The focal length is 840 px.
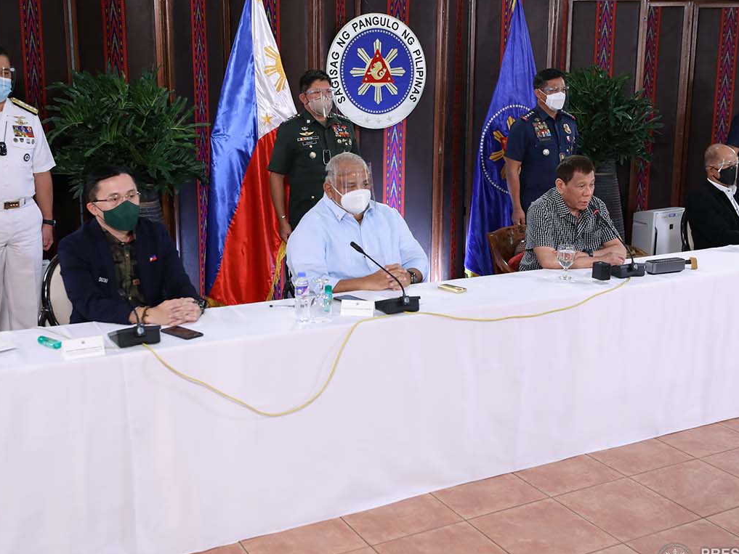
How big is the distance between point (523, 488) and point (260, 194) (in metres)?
2.66

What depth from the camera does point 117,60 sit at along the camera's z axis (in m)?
4.74

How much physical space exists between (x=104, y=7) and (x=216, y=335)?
2956mm

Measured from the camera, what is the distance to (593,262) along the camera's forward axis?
3.36 metres

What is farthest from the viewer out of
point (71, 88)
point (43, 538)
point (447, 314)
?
point (71, 88)

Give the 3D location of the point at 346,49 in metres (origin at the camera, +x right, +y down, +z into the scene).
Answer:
(-0.14, -1.39, 5.13)

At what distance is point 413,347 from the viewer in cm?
267

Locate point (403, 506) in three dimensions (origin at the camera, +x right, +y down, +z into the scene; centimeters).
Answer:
(11, 75, 276)

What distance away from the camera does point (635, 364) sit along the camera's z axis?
3.11 meters

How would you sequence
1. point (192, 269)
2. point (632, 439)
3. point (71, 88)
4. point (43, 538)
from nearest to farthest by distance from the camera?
point (43, 538)
point (632, 439)
point (71, 88)
point (192, 269)

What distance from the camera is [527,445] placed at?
9.83ft

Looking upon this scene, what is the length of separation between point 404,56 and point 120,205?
2.97m

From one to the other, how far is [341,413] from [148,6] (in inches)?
119

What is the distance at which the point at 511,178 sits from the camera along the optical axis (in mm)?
5073

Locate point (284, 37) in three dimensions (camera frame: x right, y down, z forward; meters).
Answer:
(-0.51, -1.44, 5.03)

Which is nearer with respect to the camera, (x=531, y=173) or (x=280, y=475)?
(x=280, y=475)

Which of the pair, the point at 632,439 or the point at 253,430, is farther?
the point at 632,439

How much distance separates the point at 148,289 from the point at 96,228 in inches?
10.7

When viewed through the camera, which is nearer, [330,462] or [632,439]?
[330,462]

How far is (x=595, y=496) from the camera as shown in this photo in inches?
112

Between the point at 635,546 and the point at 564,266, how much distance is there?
1.06 meters

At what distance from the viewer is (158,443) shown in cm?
235

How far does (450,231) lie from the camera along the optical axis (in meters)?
5.84
